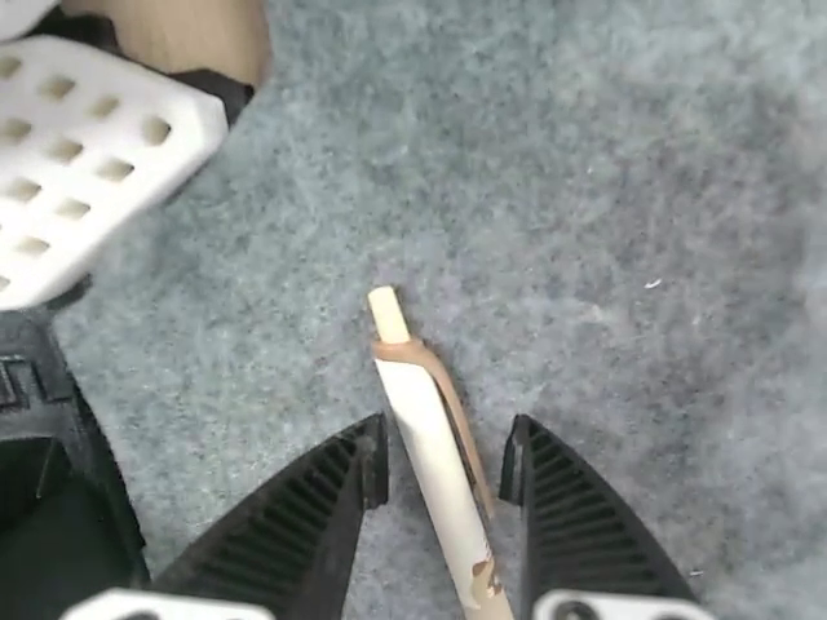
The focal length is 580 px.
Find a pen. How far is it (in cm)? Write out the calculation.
Position in the image: (411, 380)
Edge pixels: (411, 465), (474, 443)
Size in pixels = sqrt((474 - 411)^2 + (465 - 443)^2) = 67 px
True size: about 1.6 cm
Depth = focal length * true size / size in pixels = 580 * 1.6 / 67 = 13.9 cm
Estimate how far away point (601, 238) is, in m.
0.12
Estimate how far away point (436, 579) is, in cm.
15.1
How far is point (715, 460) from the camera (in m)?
0.14
